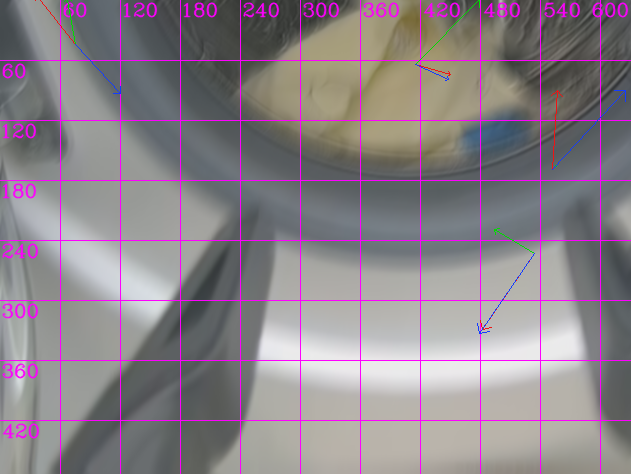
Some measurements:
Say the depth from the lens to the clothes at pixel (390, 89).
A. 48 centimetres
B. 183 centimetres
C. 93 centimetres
A

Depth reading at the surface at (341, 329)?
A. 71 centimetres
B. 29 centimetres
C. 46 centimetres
C

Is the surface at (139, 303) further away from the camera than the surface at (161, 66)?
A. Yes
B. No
A

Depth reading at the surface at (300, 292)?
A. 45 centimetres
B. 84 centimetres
A

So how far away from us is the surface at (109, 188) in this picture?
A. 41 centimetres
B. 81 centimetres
A

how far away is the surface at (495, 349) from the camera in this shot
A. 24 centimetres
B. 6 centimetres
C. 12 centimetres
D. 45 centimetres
D

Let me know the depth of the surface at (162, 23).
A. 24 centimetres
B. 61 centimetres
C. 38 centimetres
C

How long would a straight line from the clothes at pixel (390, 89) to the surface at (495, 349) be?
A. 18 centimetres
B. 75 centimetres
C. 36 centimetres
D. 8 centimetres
A

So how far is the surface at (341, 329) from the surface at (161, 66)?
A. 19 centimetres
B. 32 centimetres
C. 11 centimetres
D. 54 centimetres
A

